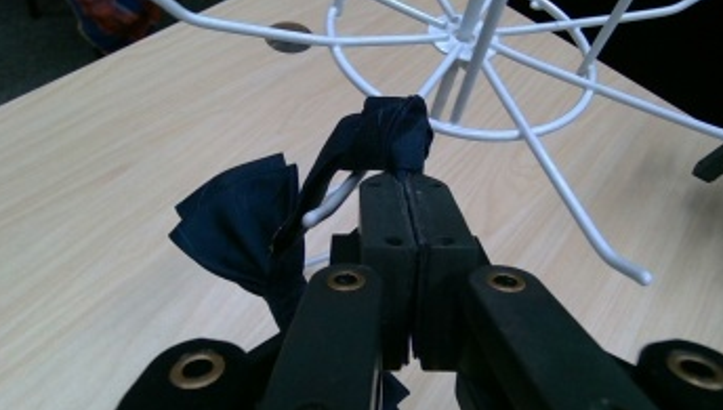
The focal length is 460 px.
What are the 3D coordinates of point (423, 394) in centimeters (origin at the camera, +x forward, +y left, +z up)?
(29.6, -4.1, -12.4)

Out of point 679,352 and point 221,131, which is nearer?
point 679,352

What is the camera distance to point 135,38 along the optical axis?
39.68 inches

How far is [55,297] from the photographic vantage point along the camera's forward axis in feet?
0.973

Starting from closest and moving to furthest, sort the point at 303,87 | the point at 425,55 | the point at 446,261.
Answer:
the point at 446,261 → the point at 303,87 → the point at 425,55

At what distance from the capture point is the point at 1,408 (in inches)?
10.20

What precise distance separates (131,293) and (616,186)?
0.418m

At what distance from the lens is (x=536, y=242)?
1.229ft

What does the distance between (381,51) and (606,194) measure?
26.2 cm

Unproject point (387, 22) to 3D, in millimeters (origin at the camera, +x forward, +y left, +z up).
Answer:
(509, -30, 203)

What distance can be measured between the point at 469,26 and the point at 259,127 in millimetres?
264

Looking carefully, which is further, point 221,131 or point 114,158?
point 221,131

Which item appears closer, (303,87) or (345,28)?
(303,87)

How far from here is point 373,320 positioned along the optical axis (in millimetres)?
67

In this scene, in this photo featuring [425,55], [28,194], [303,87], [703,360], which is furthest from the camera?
[425,55]

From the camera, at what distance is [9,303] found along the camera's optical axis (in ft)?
0.954

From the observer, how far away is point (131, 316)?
0.973 ft

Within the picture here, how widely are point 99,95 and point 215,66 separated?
0.334ft

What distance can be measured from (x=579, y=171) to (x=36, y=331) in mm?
445

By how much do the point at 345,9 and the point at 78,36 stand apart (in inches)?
46.58

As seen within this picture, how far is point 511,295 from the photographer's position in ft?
0.236

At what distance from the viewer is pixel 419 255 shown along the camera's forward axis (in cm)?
8.6

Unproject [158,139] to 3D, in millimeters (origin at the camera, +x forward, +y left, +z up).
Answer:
(377, 166, 53)
